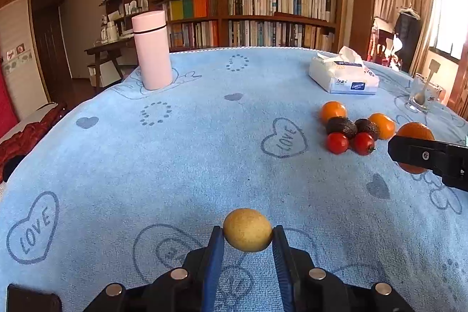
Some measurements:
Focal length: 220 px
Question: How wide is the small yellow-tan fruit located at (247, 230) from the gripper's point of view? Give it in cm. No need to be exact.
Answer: 3cm

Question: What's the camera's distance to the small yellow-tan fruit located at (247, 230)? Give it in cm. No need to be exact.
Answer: 11cm

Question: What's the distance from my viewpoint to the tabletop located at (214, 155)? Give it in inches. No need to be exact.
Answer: 10in

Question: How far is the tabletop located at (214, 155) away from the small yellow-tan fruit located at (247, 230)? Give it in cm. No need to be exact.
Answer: 14cm

